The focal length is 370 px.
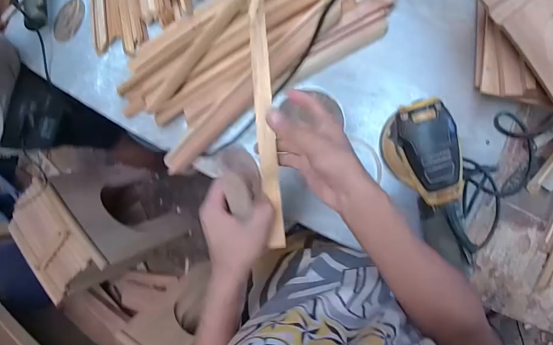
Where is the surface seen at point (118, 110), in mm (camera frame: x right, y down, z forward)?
(-309, -117, 671)

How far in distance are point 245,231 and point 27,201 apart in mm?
1078

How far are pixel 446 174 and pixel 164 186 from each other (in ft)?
4.438

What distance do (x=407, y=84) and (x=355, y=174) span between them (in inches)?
10.50

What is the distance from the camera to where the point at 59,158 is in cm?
179.6

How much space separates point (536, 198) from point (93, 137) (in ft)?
3.448

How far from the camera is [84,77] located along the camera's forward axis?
27.50 inches

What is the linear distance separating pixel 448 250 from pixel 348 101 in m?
0.275

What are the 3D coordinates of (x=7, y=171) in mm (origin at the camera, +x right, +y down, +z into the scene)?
(-1539, 27, 1702)

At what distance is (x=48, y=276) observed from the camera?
3.528 ft

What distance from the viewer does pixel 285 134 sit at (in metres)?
0.353

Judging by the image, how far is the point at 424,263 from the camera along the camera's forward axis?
362 mm

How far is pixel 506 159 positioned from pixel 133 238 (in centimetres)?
109.1

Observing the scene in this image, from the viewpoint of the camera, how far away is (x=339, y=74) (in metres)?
0.572

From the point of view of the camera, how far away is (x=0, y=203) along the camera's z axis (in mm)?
1337

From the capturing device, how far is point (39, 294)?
1.080 m

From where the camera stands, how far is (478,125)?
1.679 ft

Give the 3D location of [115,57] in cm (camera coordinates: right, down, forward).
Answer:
(-32.7, -22.6, 67.1)
